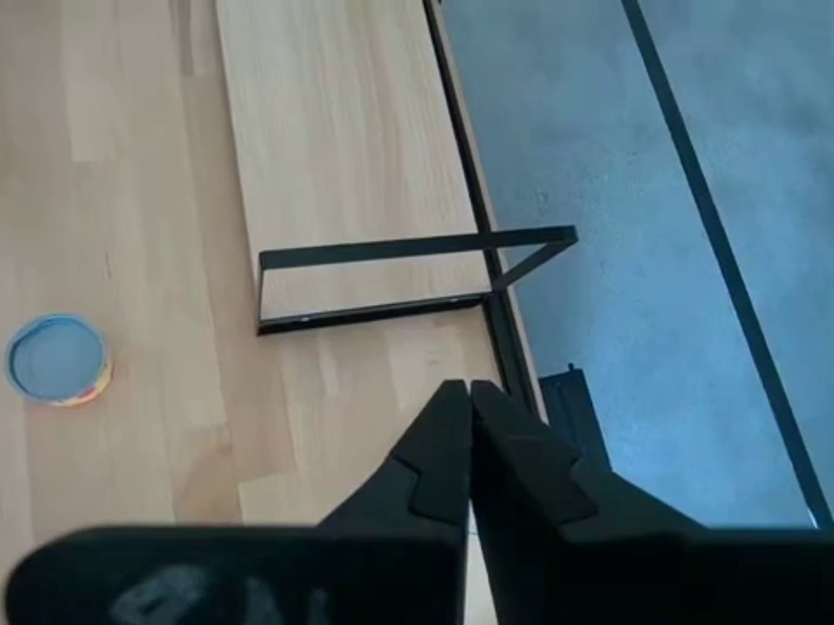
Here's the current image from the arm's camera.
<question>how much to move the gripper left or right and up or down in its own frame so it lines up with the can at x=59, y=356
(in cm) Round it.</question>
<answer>The gripper should go 26 cm to the left and 12 cm down.</answer>
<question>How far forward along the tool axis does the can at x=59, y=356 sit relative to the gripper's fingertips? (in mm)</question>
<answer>Approximately 268 mm.</answer>
